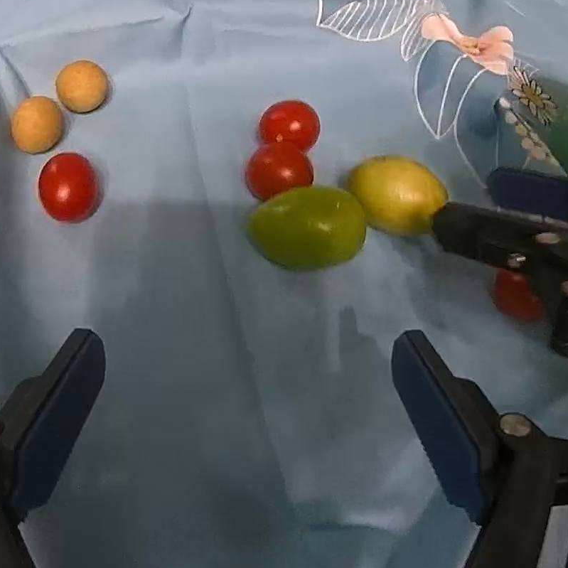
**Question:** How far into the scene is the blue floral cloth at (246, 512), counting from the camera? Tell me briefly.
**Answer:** It's 12.3 centimeters away.

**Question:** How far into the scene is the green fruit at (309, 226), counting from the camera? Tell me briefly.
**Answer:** It's 16.1 centimeters away.

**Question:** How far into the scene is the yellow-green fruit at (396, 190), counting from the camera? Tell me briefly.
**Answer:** It's 17.8 centimeters away.

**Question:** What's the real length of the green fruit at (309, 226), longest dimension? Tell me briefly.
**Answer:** I'd put the green fruit at (309, 226) at 4.5 centimeters.

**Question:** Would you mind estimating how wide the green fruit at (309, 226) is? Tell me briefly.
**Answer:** Probably around 3.1 centimeters.

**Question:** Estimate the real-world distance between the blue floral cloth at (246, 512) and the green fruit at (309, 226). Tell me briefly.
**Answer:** Somewhere around 10.6 centimeters.

